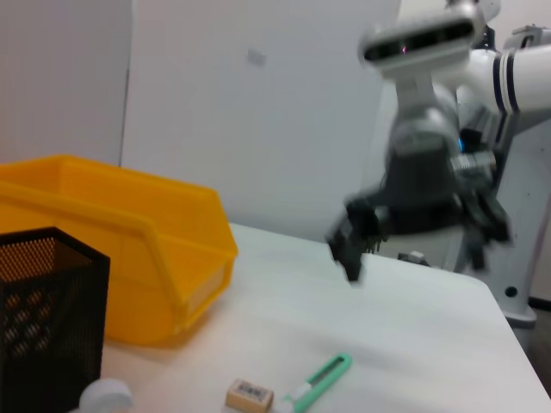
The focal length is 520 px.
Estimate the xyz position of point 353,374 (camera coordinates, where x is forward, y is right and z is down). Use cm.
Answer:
(47.2, 7.5, 14.9)

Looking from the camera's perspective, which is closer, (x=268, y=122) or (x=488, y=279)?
(x=268, y=122)

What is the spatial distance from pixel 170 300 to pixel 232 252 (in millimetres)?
125

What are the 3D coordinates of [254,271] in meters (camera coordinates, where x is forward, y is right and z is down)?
(0.663, -0.019, 0.080)

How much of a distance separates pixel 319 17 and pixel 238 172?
26.5 centimetres

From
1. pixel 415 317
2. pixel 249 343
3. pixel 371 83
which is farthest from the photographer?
pixel 371 83

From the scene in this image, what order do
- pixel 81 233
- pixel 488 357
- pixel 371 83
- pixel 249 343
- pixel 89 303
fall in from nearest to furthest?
1. pixel 89 303
2. pixel 81 233
3. pixel 249 343
4. pixel 488 357
5. pixel 371 83

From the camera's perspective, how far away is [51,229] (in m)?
0.39

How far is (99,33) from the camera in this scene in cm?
72.0

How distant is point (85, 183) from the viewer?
564mm

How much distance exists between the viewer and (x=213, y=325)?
1.683 ft

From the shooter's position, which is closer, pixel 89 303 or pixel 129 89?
pixel 89 303

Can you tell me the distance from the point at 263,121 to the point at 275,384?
481mm

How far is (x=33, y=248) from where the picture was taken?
384 mm

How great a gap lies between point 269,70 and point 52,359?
0.58 metres

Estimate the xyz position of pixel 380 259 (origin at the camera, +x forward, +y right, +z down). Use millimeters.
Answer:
(791, 166, 77)

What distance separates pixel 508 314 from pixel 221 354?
182.3cm

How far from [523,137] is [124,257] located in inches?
69.08

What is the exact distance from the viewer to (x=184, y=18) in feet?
2.61

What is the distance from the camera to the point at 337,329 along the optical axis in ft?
1.81

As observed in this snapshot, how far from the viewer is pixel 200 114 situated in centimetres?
83.4

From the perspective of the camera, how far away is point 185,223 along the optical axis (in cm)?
54.4

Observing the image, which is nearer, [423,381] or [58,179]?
[423,381]
